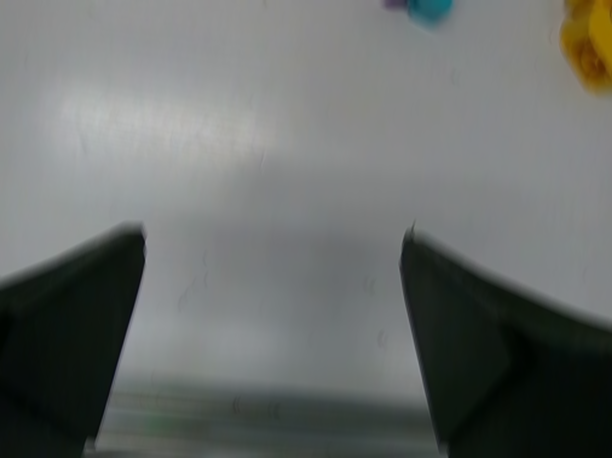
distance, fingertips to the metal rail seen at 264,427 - 25.0 cm
